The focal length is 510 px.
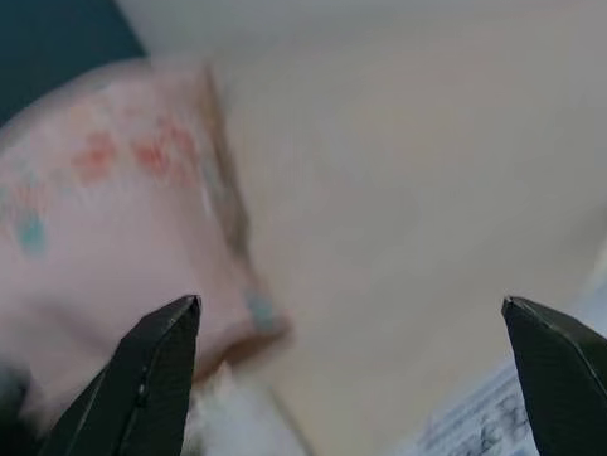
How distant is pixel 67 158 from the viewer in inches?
22.99

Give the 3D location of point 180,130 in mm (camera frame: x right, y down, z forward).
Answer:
(-164, -131, 690)

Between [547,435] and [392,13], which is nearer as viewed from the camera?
[547,435]

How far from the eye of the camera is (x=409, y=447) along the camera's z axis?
25.4cm

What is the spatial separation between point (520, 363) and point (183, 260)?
0.363 metres

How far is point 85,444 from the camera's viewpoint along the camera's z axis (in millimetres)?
68

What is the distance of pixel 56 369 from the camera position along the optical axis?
0.374 meters

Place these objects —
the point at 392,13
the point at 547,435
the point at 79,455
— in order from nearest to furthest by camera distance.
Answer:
1. the point at 79,455
2. the point at 547,435
3. the point at 392,13

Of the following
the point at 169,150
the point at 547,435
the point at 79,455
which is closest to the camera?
the point at 79,455

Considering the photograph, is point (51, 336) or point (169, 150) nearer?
point (51, 336)

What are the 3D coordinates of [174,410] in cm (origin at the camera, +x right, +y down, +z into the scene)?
(-2.3, 3.2, 8.9)

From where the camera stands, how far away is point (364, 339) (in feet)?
1.205

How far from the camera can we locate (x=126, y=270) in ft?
1.349

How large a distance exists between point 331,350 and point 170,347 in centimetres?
29.1

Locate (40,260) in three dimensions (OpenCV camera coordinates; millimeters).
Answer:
(-216, 27, 422)

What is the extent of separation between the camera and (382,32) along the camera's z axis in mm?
904

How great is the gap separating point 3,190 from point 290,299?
34.7cm

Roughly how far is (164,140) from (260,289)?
268mm

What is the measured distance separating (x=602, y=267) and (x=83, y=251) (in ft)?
1.240

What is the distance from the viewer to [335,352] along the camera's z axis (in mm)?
368

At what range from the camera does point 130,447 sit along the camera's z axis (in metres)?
0.070

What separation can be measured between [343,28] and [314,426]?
80.1 cm

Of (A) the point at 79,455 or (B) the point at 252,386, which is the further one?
(B) the point at 252,386
